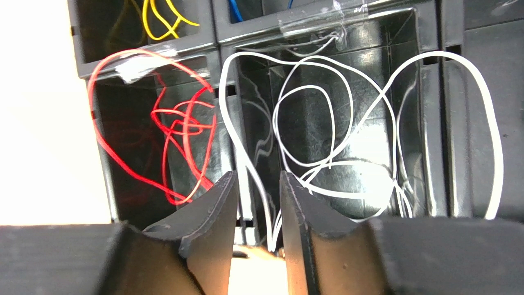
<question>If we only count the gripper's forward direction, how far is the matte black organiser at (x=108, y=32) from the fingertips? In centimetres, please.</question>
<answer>13.3cm.</answer>
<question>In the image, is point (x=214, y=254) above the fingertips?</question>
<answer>No.</answer>
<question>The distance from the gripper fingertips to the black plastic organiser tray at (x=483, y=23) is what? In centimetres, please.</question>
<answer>19.3cm.</answer>
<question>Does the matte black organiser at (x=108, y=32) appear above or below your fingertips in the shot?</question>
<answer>Above.</answer>
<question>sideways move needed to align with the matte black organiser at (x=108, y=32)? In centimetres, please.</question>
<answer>Left: 12.7cm.</answer>
